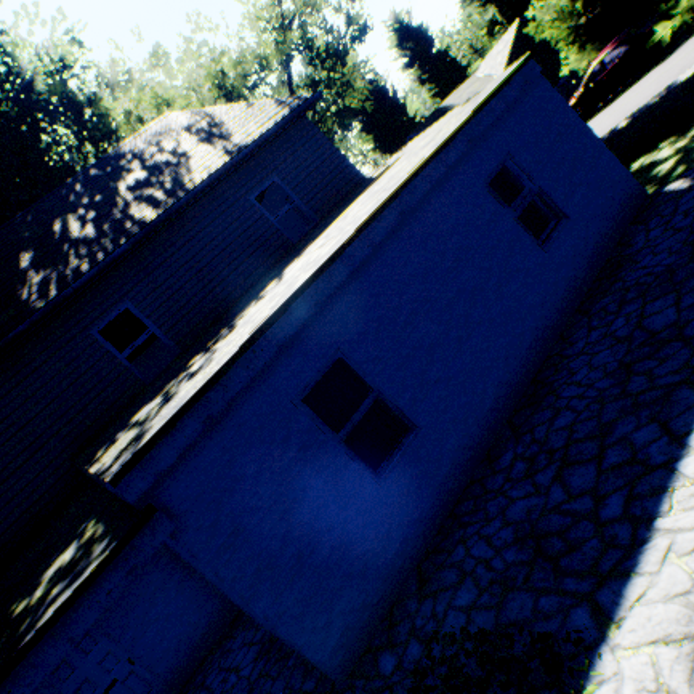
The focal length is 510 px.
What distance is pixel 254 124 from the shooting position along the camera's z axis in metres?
13.9

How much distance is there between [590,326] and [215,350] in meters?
5.53

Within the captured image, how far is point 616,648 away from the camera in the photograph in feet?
11.9

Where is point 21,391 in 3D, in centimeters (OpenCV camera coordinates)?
(-625, 86, 933)

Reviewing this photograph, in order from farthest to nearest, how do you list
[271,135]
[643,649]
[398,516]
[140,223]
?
[271,135] → [140,223] → [398,516] → [643,649]

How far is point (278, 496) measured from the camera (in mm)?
5849

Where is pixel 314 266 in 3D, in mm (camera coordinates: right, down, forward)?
(-459, -1068, 7057)

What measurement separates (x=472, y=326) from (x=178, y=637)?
7.85m

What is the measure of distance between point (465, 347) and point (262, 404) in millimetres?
3222

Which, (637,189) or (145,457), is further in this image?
(637,189)

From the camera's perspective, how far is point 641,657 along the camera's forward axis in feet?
11.3

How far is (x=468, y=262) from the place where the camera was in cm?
815

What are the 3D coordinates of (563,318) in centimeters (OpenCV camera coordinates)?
(346, -43, 865)

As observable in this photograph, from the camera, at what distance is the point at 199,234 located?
11.8 metres

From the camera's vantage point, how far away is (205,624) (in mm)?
9466

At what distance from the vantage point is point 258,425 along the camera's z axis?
6003 mm

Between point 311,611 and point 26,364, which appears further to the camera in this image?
point 26,364

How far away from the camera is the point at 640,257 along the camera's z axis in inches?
336

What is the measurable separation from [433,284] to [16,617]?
22.0ft

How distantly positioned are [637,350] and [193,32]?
812 inches

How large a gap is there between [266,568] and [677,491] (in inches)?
158

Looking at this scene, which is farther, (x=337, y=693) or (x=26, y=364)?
(x=26, y=364)

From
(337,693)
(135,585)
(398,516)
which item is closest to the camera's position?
(337,693)
